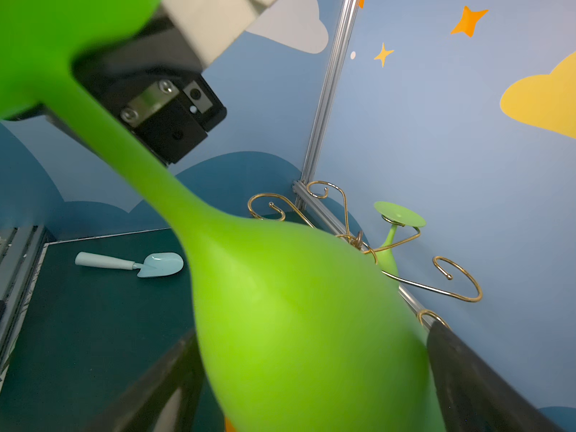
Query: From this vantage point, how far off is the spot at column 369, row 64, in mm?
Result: Close to 625 mm.
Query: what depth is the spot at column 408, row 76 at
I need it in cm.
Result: 52.9 cm from the camera.
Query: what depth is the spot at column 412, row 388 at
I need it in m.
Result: I'd estimate 0.079 m.
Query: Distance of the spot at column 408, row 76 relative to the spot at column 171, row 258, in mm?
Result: Best guess: 697 mm.
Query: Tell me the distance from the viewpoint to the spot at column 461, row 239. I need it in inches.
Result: 18.8 in or so.
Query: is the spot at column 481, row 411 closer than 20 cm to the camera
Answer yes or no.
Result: Yes.
